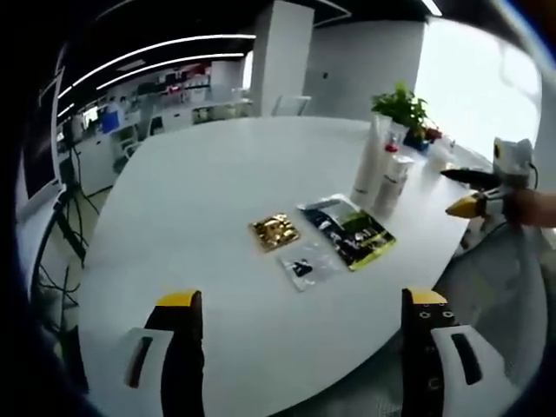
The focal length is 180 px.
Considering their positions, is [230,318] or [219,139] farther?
[219,139]

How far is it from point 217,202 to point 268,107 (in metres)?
2.670

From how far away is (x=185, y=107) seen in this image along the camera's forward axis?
1.833m

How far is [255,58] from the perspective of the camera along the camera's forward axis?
2.062 m

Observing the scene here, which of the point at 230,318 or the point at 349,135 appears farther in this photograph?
the point at 349,135

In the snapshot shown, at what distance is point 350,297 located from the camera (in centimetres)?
21.3

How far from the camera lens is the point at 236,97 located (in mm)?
2444

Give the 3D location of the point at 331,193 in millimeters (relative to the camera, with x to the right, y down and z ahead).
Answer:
(77, -44, 399)

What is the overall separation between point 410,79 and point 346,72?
1.098m

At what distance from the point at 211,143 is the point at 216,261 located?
1.746 ft

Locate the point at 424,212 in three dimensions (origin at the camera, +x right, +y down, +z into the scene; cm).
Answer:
(32.5, -0.3, 38.6)

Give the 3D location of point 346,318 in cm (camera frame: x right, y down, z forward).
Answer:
(6.0, 12.6, 19.0)

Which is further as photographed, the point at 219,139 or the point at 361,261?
the point at 219,139

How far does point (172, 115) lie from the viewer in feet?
5.266

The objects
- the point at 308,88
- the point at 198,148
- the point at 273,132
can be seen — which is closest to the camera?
the point at 198,148

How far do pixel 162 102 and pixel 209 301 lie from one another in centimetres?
431.5

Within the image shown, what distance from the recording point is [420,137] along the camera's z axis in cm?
87.6

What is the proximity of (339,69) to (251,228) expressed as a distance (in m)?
3.278

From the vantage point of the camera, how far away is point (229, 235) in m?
0.275

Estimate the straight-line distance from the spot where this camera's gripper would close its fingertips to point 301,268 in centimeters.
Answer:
12.3

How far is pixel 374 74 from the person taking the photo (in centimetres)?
197.3

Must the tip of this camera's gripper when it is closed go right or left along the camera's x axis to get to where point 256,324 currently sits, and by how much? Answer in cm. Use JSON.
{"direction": "left", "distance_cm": 4.2}

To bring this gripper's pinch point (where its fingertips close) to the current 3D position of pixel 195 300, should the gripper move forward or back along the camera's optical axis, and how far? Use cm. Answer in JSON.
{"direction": "back", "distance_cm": 3.9}

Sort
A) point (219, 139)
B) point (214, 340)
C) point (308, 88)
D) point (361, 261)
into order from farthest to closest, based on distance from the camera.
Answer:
1. point (308, 88)
2. point (219, 139)
3. point (361, 261)
4. point (214, 340)

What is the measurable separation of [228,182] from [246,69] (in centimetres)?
517.4

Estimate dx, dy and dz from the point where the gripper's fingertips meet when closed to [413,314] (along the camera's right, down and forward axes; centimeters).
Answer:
(6.4, 0.2, -5.4)

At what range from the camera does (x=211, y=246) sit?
0.254 metres
